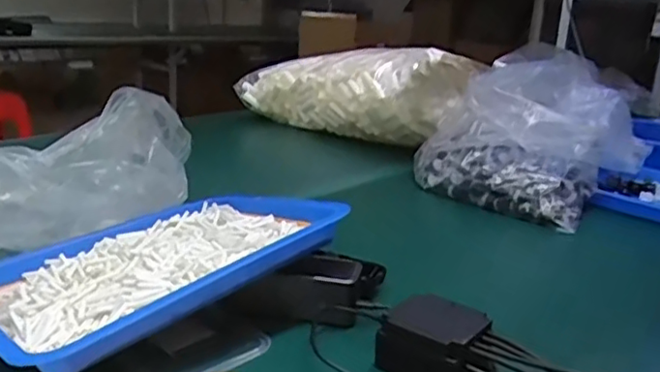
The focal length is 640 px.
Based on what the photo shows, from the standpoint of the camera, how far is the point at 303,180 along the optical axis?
1.443 metres

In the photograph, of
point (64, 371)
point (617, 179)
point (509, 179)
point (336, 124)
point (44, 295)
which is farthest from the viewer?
point (336, 124)

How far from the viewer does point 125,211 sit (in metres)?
0.752

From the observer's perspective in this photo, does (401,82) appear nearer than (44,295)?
No

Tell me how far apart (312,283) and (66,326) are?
22.0 cm

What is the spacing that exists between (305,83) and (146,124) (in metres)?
0.738

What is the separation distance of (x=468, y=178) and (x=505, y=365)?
563 millimetres

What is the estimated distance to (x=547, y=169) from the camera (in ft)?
3.258

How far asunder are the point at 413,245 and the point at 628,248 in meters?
0.371

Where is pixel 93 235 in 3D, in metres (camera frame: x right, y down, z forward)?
(-0.259, 0.054, 0.703)

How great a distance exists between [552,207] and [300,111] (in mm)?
725

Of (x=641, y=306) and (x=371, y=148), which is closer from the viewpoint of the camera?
(x=641, y=306)

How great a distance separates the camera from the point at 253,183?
1.507m

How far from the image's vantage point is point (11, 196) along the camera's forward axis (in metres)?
0.637

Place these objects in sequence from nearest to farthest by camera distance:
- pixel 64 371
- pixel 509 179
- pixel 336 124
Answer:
pixel 64 371
pixel 509 179
pixel 336 124

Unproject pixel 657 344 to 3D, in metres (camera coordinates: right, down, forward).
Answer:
(0.596, 0.288, 1.169)

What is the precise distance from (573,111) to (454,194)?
0.814ft

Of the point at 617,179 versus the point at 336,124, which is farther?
the point at 336,124

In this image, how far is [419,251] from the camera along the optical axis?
1.221 metres

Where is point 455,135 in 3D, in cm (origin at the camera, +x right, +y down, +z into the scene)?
(21.6, -8.8, 110.9)

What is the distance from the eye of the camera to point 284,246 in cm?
56.1

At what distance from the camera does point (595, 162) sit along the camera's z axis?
3.464ft

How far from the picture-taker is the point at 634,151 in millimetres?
1131
